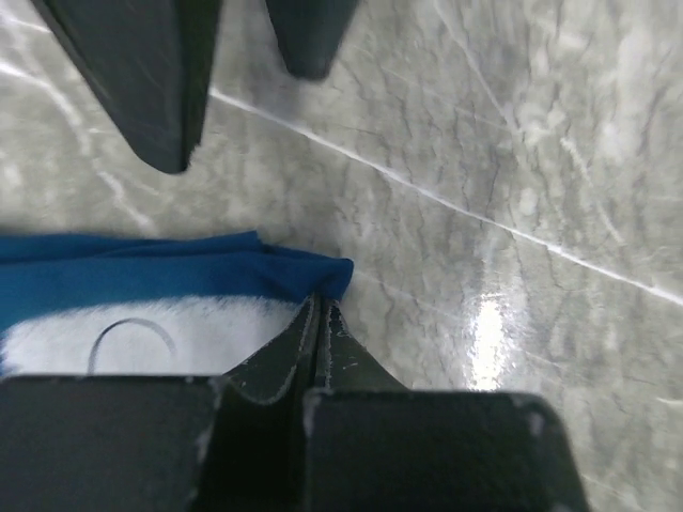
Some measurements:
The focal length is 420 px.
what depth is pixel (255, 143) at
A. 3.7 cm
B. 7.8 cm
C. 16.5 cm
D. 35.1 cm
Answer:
C.
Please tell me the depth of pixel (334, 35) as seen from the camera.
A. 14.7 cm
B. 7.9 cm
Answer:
A.
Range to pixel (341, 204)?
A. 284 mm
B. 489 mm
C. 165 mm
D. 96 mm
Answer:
C.
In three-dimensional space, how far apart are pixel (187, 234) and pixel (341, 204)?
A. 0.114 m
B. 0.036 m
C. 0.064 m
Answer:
C.
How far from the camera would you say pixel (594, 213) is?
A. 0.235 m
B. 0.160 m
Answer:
B.
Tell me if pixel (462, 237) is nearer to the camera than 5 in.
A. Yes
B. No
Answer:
B.
